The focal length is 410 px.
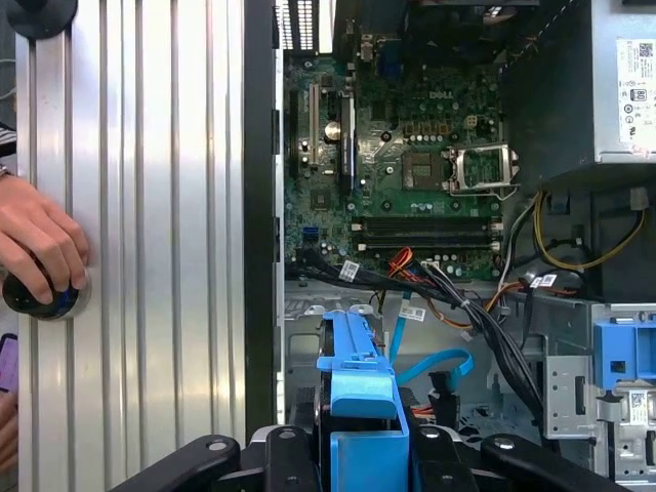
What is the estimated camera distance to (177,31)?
17.90 inches

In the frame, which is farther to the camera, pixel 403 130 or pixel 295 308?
pixel 403 130

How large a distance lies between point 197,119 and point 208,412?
326 millimetres

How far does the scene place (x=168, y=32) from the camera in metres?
0.45

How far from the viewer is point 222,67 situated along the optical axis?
1.498 feet

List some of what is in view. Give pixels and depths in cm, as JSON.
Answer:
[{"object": "round knob", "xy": [62, 302], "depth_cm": 41.8}]

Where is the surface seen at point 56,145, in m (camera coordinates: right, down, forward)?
(-0.300, -0.118, 0.450)

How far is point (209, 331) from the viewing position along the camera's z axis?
17.74 inches

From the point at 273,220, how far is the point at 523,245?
0.30 metres

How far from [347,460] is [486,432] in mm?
356

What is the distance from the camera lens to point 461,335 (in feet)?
1.48

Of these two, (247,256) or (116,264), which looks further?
(116,264)

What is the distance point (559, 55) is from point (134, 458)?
0.58 metres

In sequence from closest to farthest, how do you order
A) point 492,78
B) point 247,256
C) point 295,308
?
1. point 247,256
2. point 295,308
3. point 492,78

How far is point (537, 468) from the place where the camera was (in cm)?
9.8

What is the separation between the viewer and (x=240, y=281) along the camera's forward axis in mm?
451

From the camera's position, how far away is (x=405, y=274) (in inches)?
15.23

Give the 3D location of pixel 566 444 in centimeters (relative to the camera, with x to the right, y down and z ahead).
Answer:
(18.7, 15.0, 31.2)
